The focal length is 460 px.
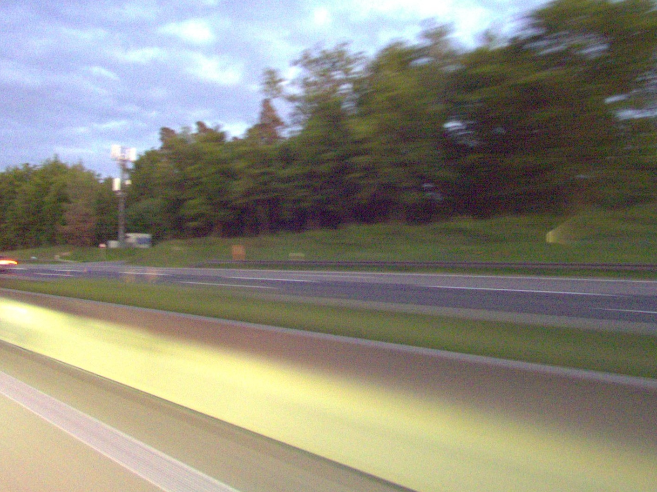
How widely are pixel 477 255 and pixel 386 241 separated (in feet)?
31.6

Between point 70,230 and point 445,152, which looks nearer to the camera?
point 445,152

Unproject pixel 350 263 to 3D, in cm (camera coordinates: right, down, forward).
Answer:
(154, 125, 3409)

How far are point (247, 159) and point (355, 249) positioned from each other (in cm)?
1573

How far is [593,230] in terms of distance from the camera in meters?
28.5

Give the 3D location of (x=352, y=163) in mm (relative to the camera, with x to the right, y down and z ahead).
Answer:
(1921, -6672, 38836)

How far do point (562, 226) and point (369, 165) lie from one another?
13792 millimetres

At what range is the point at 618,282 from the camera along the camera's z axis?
2077 cm

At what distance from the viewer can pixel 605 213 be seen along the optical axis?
104ft

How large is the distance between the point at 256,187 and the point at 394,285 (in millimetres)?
29923

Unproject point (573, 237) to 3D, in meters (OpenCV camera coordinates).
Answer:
(14.74, -0.49, 28.93)

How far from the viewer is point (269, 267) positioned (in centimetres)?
3747

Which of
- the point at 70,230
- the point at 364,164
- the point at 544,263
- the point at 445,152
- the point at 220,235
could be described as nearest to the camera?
the point at 544,263

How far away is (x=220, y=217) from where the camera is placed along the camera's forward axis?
1964 inches

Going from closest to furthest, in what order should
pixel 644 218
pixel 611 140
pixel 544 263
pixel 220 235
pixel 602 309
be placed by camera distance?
pixel 602 309 → pixel 544 263 → pixel 644 218 → pixel 611 140 → pixel 220 235

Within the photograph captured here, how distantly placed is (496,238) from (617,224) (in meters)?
6.78

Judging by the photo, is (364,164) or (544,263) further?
(364,164)

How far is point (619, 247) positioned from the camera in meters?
26.1

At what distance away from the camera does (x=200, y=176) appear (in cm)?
5014

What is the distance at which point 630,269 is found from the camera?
22581mm

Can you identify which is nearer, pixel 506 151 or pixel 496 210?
pixel 506 151

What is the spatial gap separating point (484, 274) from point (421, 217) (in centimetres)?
2277

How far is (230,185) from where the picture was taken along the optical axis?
4931cm
